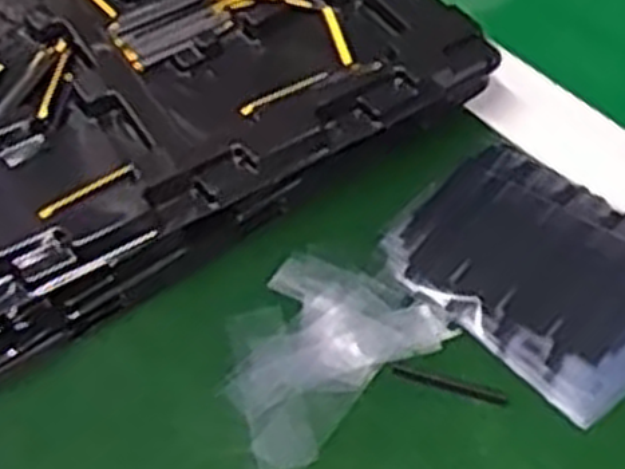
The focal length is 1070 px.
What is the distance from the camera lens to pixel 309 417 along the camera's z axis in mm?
373

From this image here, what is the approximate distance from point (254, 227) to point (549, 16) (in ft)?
1.024

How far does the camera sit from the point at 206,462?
0.364 m

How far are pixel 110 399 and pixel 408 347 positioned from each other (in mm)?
108

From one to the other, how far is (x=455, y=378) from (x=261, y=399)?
0.069 metres

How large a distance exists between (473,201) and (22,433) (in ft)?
0.620

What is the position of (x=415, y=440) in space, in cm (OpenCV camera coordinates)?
(3.5, 7.0, 36.5)

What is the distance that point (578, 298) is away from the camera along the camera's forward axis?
1.268 ft

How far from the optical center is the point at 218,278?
414 millimetres

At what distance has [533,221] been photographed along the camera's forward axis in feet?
1.348

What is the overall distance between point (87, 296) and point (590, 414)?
18.4cm

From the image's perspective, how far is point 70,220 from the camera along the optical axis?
0.400 metres

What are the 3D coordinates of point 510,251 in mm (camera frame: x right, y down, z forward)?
(74, 6, 402)

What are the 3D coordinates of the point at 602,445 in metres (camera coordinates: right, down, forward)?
(0.097, 0.070, 0.357)

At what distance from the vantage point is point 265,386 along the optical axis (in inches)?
14.99

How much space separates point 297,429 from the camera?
370 mm

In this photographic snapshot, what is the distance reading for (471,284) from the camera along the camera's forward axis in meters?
0.396

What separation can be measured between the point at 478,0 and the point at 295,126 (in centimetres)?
22.2
